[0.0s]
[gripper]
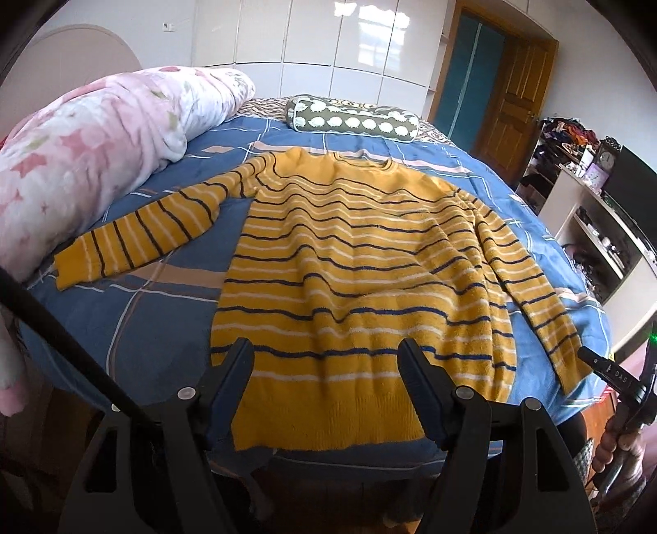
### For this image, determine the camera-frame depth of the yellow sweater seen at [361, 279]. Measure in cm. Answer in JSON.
{"estimate_cm": 26.9}

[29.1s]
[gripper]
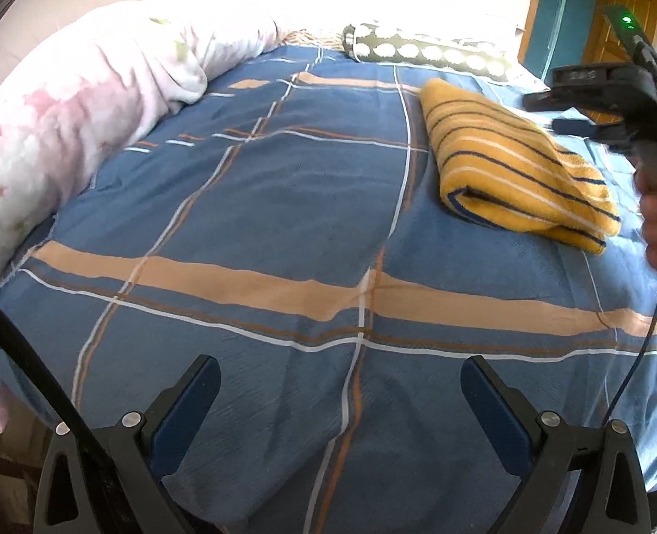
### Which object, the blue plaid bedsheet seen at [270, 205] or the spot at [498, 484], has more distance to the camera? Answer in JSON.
{"estimate": "blue plaid bedsheet seen at [270, 205]"}

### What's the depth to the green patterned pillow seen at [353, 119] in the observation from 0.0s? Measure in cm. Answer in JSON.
{"estimate_cm": 62.8}

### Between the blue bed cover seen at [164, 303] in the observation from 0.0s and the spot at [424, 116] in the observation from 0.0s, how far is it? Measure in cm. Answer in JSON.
{"estimate_cm": 301.8}

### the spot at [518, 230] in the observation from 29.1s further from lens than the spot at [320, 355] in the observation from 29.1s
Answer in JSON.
{"estimate": true}

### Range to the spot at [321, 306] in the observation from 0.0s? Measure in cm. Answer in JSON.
{"estimate_cm": 21.7}

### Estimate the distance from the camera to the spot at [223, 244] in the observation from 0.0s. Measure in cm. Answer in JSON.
{"estimate_cm": 28.7}

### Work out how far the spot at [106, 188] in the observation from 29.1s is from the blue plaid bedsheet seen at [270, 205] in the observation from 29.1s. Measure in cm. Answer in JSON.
{"estimate_cm": 21.8}

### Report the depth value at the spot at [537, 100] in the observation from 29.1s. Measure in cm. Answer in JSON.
{"estimate_cm": 15.8}

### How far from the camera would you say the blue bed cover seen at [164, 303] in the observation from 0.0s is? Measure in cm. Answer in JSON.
{"estimate_cm": 21.0}

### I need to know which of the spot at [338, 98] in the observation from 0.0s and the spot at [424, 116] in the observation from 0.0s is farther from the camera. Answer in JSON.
{"estimate": "spot at [424, 116] in the observation from 0.0s"}

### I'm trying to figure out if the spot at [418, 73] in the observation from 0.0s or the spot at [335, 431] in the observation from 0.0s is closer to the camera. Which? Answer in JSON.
{"estimate": "spot at [335, 431] in the observation from 0.0s"}

